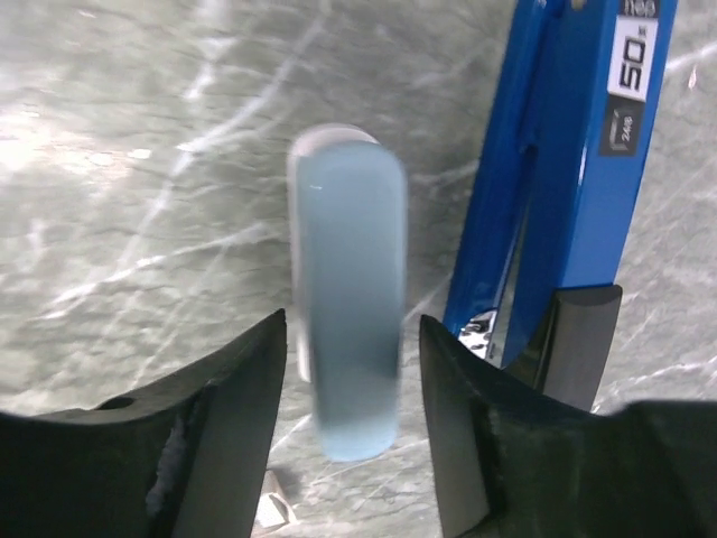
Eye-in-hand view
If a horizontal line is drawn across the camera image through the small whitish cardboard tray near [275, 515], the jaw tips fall above it.
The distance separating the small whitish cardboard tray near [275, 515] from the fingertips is 13.3 centimetres.
